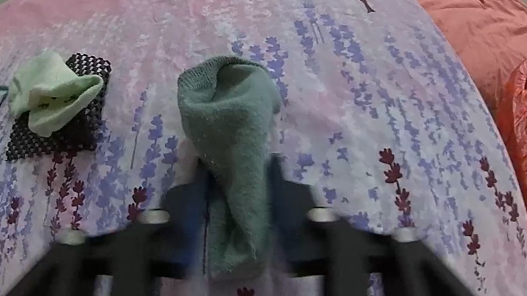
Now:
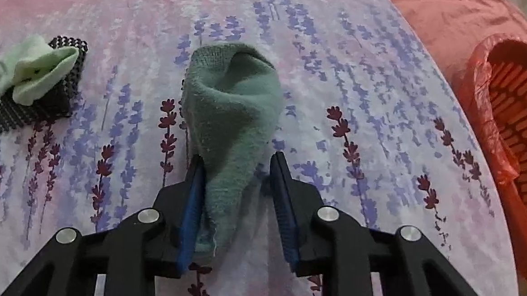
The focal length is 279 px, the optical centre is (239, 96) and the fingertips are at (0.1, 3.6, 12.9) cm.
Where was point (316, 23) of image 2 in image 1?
[363, 48]
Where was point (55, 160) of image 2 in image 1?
[79, 199]
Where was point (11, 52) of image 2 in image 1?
[25, 67]
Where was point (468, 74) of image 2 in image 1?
[505, 102]
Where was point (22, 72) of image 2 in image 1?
[38, 98]
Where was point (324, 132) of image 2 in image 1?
[376, 177]
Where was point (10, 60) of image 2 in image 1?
[24, 77]
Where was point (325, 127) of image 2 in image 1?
[378, 173]
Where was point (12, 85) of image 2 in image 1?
[27, 109]
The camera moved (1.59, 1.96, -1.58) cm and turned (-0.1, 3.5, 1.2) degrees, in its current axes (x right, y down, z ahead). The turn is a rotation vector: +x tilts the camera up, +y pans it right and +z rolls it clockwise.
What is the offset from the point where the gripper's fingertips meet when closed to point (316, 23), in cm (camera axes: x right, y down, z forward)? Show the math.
Same point in image 1: (363, 48)
Lens distortion: too large to triangulate
Depth ≈ 19.5 cm
Right of the camera ≈ 5.7 cm
Down from the camera ≈ -5.4 cm
Offset = (right, down, depth) − fingertips = (5.7, -5.4, 19.5) − (0.1, 3.6, 12.9) = (5.6, -9.0, 6.6) cm
If I closed now, would that point be between the fingertips? no
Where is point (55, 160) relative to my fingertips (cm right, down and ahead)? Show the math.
Same point in image 1: (79, 199)
Lens distortion: too large to triangulate
Depth ≈ 13.5 cm
Right of the camera ≈ -10.8 cm
Down from the camera ≈ 3.8 cm
Offset = (right, down, depth) − fingertips = (-10.8, 3.8, 13.5) − (0.1, 3.6, 12.9) = (-10.9, 0.2, 0.6) cm
If I closed now, would that point be between the fingertips? no
